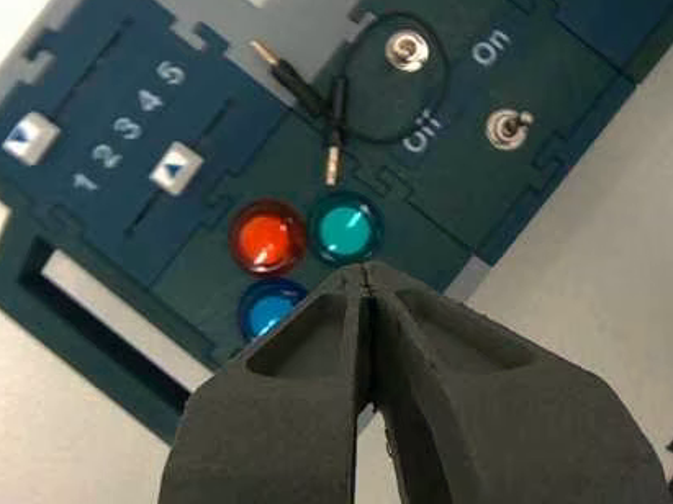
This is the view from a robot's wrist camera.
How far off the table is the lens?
38.9 centimeters

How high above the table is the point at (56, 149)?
8.4 centimeters

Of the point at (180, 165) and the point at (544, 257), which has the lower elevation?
the point at (544, 257)

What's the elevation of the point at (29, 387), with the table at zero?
0.0 centimeters

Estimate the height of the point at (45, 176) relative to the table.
8.5 centimeters

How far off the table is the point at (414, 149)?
8.3 centimeters

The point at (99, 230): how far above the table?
8.5 centimeters

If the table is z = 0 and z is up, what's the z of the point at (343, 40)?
8.3 centimeters

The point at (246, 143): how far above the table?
8.3 centimeters

